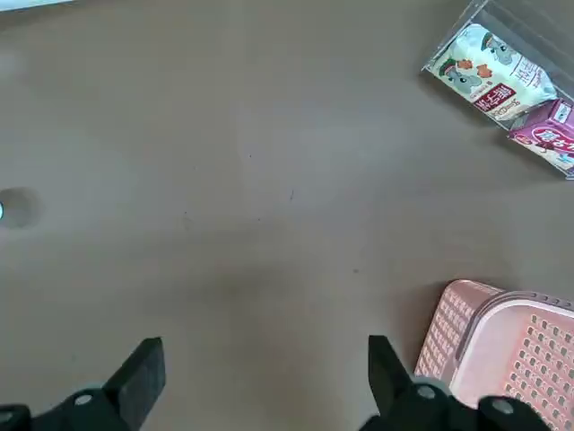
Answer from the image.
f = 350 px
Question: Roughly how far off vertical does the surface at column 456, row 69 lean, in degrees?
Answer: 8

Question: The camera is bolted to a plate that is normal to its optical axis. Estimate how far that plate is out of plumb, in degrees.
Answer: 84

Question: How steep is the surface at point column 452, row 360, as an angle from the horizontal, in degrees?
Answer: 85

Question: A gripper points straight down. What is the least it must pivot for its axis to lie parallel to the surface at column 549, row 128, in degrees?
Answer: 11

